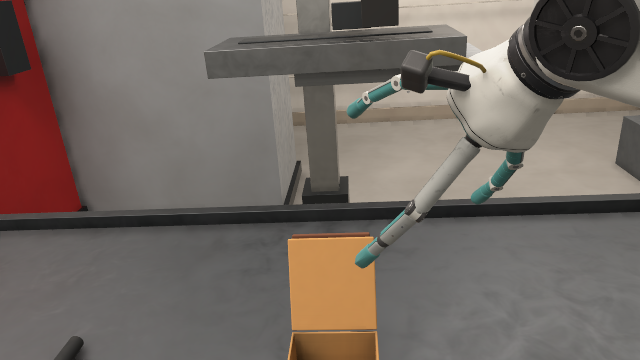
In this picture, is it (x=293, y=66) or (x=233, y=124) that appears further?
(x=233, y=124)

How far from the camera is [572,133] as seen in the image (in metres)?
3.81

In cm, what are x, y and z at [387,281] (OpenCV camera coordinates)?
(11.8, 17.8, 85.9)

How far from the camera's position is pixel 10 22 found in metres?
2.13

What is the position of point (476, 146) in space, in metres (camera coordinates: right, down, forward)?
(0.119, -0.026, 0.374)

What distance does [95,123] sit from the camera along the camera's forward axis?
2.62 meters

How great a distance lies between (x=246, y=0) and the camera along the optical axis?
2330 mm

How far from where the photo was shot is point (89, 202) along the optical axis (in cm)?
281.1

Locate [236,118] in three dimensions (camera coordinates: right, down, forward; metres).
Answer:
(-0.436, -0.321, 2.561)

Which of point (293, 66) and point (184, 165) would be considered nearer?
point (293, 66)

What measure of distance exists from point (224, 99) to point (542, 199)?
182.5 centimetres

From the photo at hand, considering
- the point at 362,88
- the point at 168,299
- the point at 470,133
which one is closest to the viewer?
the point at 470,133

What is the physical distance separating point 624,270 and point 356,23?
1.02 meters

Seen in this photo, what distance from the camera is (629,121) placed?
9.902ft

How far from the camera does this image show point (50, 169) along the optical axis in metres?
2.51

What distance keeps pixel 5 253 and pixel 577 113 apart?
4.42 metres

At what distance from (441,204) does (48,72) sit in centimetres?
230.1

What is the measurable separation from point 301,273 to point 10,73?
207.1 cm

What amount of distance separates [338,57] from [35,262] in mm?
914

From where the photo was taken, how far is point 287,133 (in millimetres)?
3029

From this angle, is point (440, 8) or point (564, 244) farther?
point (440, 8)

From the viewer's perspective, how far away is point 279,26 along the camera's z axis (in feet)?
9.41

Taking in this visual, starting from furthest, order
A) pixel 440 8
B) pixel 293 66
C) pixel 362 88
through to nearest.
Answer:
pixel 362 88 → pixel 440 8 → pixel 293 66
